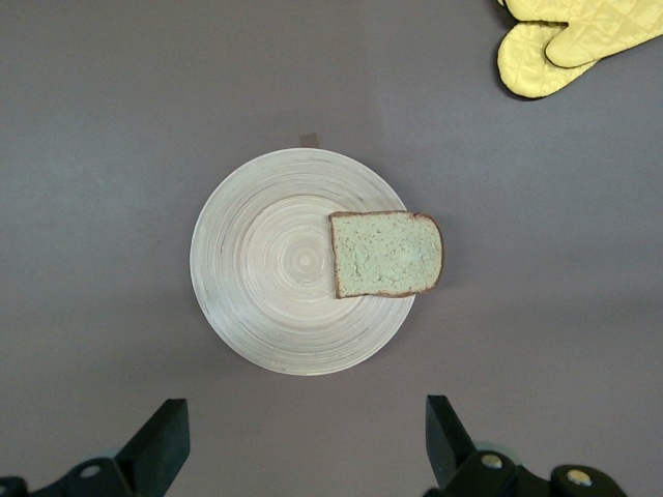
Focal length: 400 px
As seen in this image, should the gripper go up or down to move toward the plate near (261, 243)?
up
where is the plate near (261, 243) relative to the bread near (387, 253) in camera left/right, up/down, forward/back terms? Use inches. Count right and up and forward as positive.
[-6.6, +0.5, +1.7]
